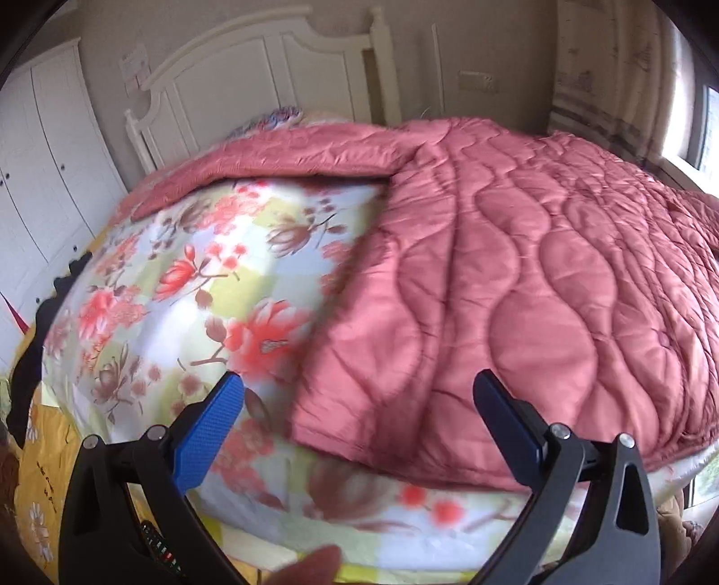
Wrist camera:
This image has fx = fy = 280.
Input: What's the z-distance of pixel 492,330 from the camera?
1: 24 cm 2: 15 cm 3: 36 cm 4: 56 cm
Output: 2
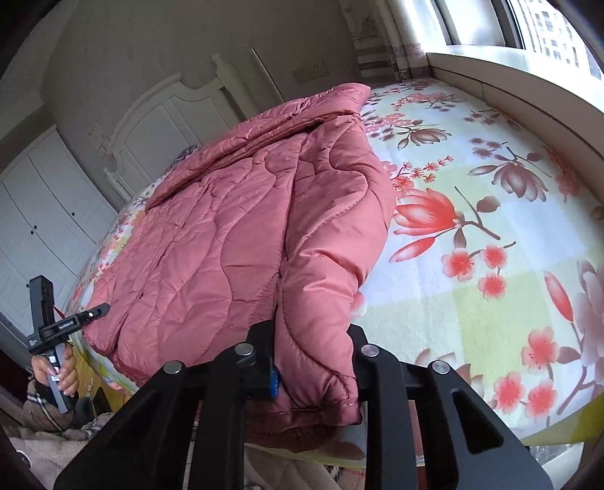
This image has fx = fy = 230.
Input: What's the z-distance of pixel 130,179 from the camera?
1: 60 cm 2: 96 cm 3: 153 cm
Output: 3
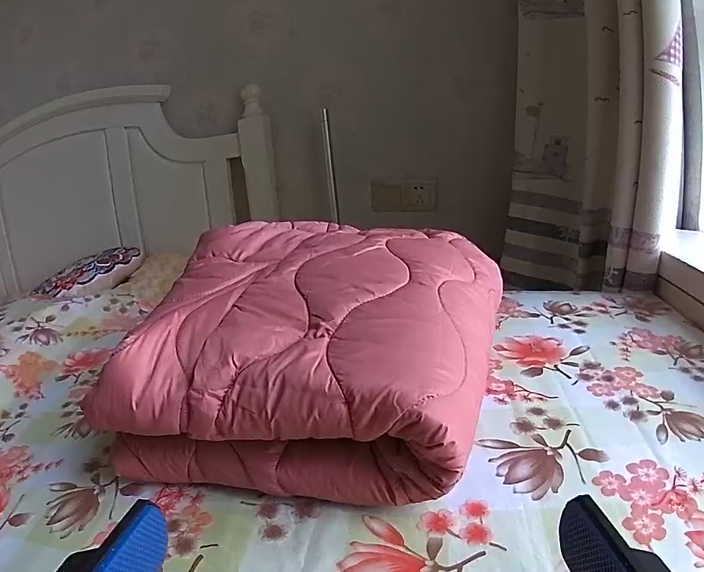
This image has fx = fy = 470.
Input: What's the z-distance of pixel 44,261 from the camera?
1: 284 cm 2: 142 cm 3: 569 cm 4: 1139 cm
Output: 2
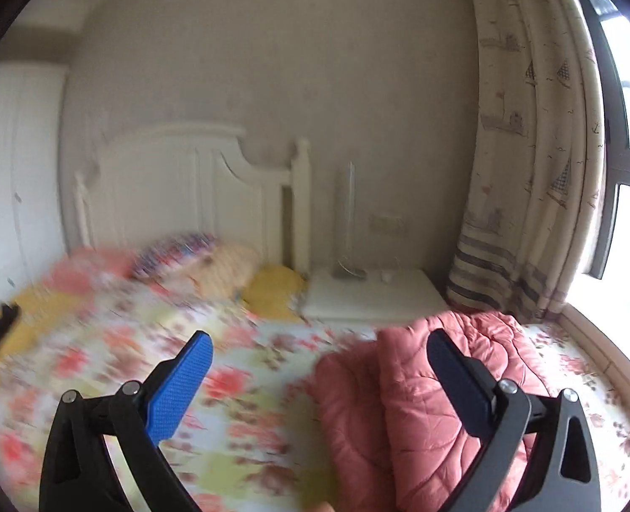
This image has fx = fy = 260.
Input: What's the z-distance of pixel 120,253 from the camera?
1: 113 cm 2: 35 cm 3: 63 cm 4: 201 cm
Output: 1
